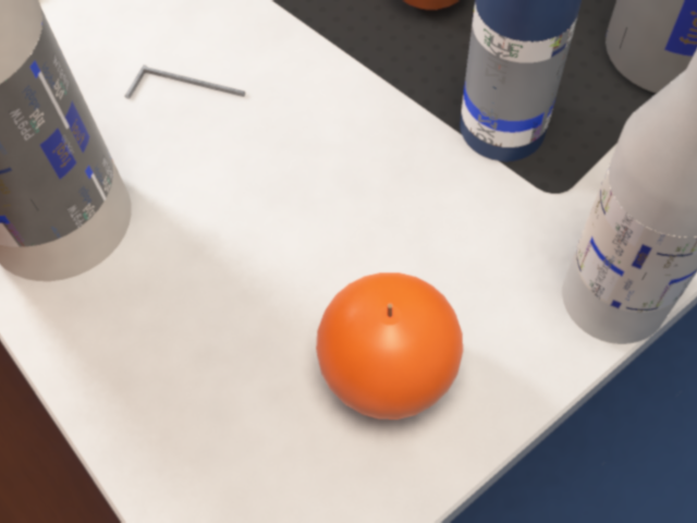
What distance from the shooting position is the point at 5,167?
40.3 centimetres

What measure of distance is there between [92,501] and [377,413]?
609mm

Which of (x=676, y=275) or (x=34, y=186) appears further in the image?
(x=34, y=186)

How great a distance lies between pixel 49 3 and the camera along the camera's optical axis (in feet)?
2.00

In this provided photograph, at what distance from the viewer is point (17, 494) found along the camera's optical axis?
1.915ft

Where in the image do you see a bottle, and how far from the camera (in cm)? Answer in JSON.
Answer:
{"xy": [681, 173], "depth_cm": 33.5}

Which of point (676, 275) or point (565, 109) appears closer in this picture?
point (676, 275)

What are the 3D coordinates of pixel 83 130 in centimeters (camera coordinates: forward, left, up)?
(43.5, 13.7, 6.8)

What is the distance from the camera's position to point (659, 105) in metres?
0.34

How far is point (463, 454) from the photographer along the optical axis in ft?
1.43

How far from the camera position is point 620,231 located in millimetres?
381

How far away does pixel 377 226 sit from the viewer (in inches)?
19.93

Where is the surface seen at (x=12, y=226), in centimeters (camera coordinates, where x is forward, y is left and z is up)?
(44.2, 17.6, 1.9)

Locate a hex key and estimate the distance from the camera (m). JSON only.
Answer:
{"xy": [180, 78], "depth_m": 0.566}

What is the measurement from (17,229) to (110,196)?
2.19 inches

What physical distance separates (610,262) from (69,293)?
304 millimetres

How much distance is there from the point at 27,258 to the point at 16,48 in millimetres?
145

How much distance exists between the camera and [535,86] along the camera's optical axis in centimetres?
46.5
